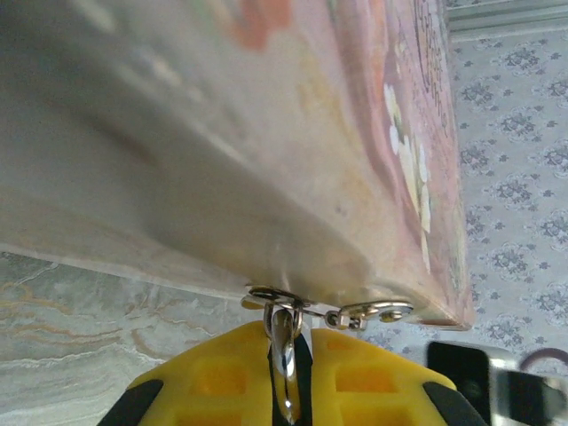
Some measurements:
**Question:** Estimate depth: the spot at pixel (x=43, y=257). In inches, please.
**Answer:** Close to 4 in.

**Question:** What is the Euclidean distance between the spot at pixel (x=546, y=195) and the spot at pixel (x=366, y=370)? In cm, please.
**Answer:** It comes to 64 cm.

